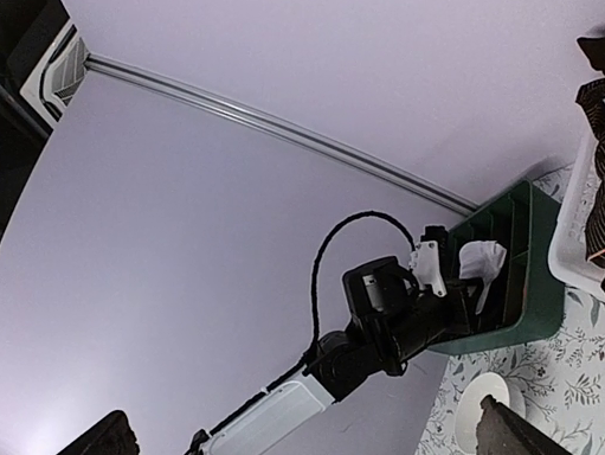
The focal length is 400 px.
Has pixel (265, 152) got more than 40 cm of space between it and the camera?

yep

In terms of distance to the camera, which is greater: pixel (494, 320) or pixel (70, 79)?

Probably pixel (70, 79).

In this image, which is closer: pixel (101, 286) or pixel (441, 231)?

Closer: pixel (441, 231)

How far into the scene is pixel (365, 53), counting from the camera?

Close to 53.0 cm.

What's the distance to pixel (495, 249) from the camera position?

The depth is 55.8 cm.

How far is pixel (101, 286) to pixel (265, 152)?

I get 42.4 cm.

